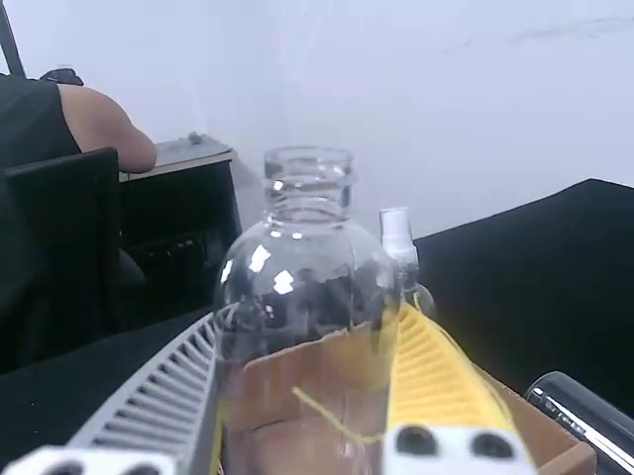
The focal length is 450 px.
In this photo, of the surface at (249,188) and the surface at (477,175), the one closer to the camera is the surface at (477,175).
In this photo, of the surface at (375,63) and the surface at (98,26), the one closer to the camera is the surface at (375,63).
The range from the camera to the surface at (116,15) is 160 cm.
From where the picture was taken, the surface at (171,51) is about 171 cm away.
